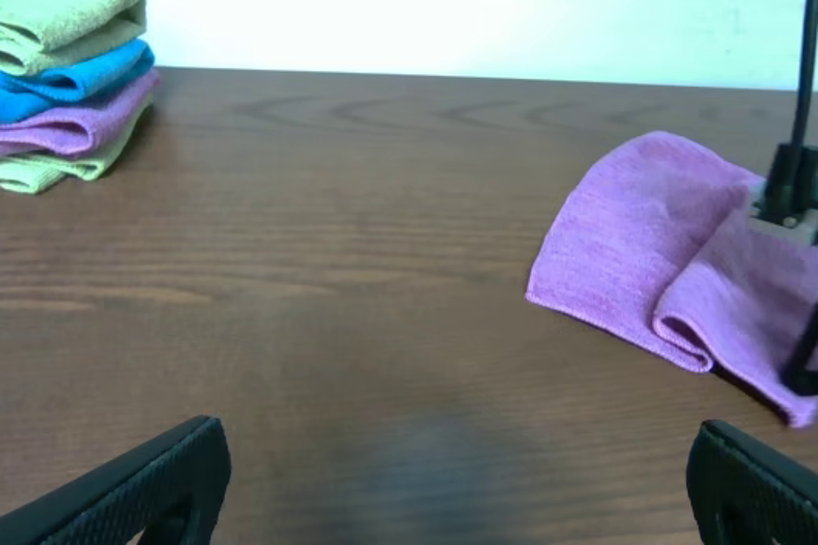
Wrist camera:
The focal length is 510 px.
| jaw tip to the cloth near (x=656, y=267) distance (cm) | 31 |
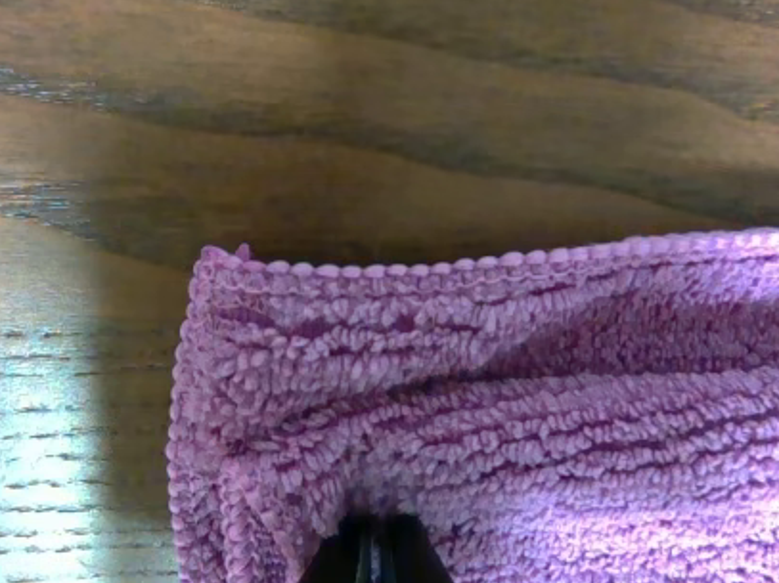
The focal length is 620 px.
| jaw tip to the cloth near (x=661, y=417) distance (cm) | 5 |
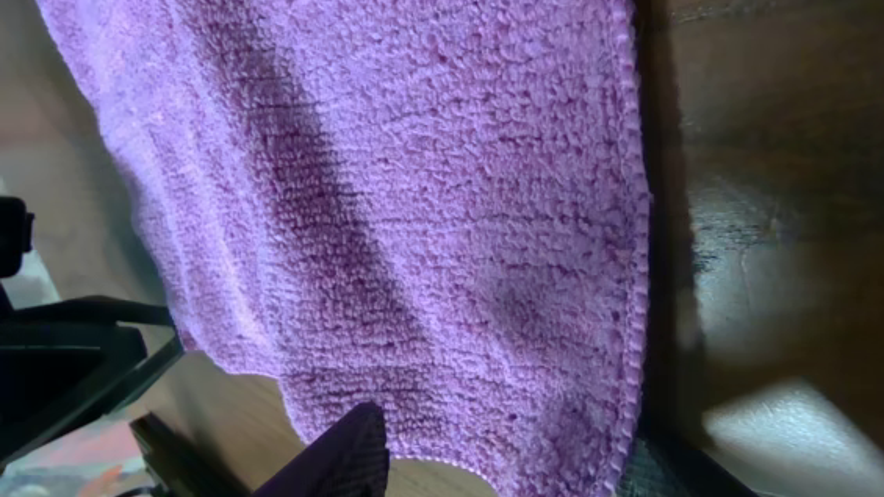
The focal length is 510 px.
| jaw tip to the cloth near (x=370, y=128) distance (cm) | 7 |
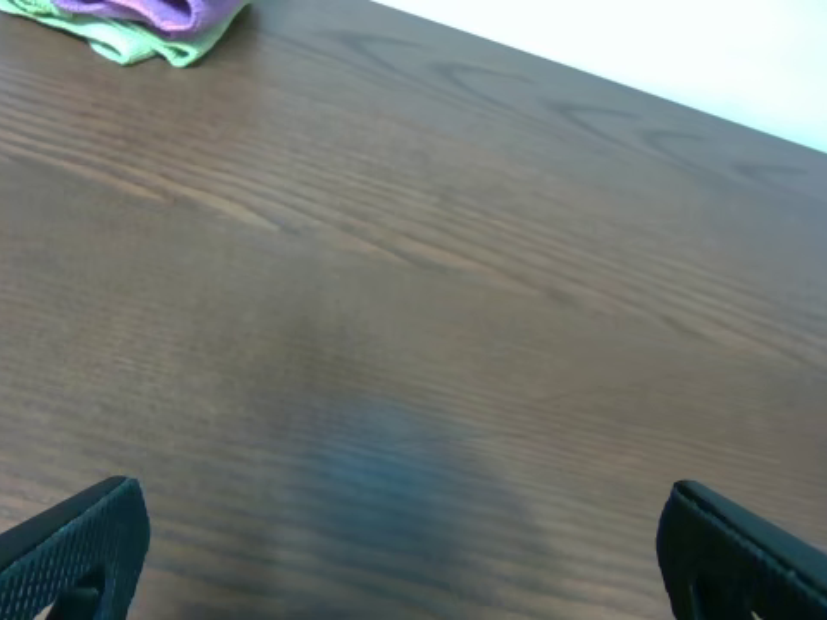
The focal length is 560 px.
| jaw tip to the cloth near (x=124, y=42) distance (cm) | 38 |
